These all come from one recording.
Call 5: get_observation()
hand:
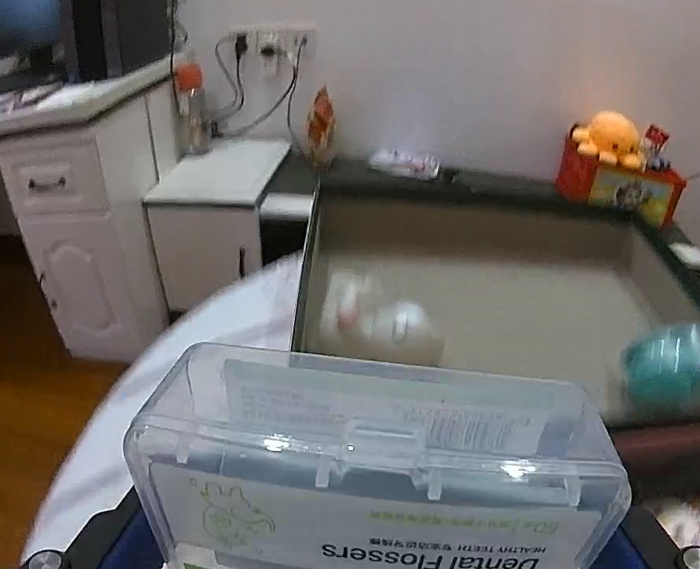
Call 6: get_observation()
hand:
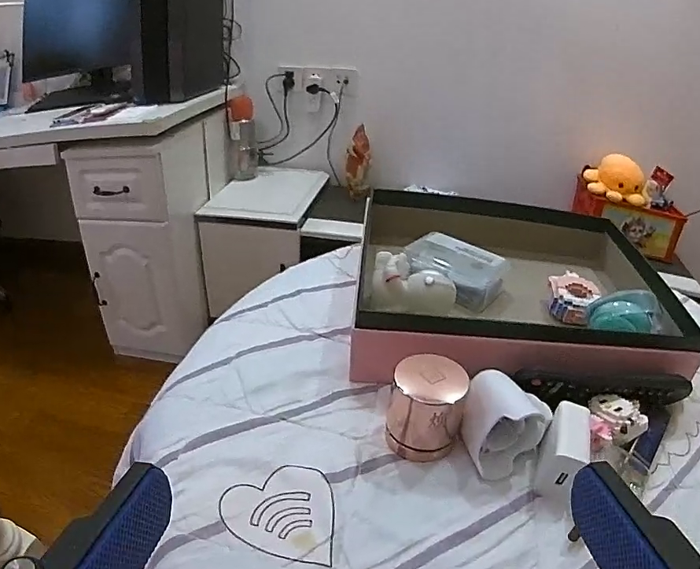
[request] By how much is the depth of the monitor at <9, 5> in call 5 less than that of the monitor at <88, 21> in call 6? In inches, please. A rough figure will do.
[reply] 9 inches
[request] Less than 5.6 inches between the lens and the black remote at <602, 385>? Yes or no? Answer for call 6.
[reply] No
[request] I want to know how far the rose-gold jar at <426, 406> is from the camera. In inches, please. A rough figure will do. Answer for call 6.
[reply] 10 inches
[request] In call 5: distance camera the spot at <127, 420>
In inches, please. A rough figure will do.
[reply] 10 inches
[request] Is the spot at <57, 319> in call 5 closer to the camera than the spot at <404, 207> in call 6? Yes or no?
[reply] No
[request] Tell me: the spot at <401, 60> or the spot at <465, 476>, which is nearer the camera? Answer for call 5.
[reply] The spot at <465, 476>
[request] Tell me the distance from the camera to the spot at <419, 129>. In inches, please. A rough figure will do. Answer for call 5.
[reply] 53 inches
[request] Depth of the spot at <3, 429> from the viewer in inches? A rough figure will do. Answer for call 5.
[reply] 40 inches
